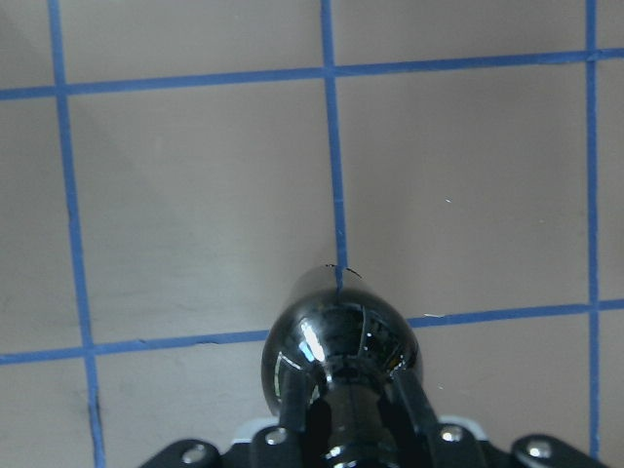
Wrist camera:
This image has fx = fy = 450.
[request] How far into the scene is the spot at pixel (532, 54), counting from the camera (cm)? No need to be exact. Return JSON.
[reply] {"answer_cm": 41}
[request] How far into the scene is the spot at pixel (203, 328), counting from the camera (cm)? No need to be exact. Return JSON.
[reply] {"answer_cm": 42}
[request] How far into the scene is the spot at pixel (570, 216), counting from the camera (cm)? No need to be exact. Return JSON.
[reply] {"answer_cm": 43}
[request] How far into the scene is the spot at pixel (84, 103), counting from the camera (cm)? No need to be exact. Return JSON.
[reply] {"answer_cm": 40}
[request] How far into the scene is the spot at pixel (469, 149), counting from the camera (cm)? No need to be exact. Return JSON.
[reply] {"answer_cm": 42}
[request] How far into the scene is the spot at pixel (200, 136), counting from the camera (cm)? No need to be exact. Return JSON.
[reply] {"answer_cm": 41}
